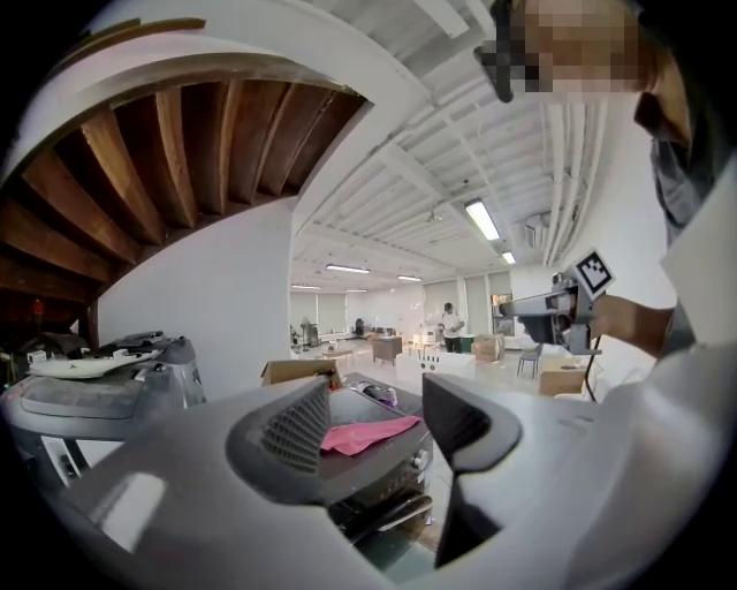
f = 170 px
> how far is the cloth near x=365, y=436 from pixel x=453, y=229 in real life
3.05 m.
> What's the depth of pixel x=461, y=279 in this frame?
4.81 m.
> Length of the straight line joining pixel x=494, y=292 and pixel x=226, y=189?
6.05 m.
